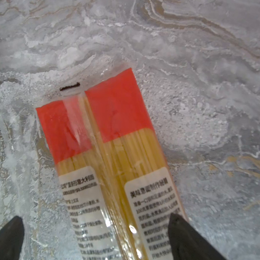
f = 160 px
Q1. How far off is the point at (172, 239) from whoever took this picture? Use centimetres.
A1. 9.9

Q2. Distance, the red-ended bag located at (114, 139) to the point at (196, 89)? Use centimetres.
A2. 8.4

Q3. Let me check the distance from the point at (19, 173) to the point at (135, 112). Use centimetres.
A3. 12.7

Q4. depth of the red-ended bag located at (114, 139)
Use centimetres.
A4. 12.1

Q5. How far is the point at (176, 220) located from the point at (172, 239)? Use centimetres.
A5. 1.5

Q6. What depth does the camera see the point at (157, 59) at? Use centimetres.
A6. 15.7

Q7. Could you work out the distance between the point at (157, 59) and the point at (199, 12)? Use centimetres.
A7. 5.2

